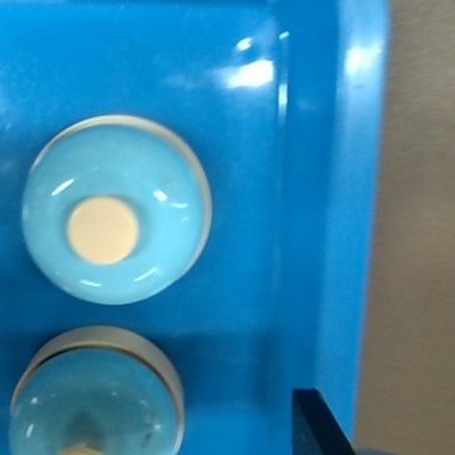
> If you read the photo like a line of Hebrew text, does the cream button seen at (104, 224) come after or before the middle?
after
> A puck slides from the cream button seen at (104, 224) horizontally toward the left border of the image. Will it go over the image's central vertical line?
no
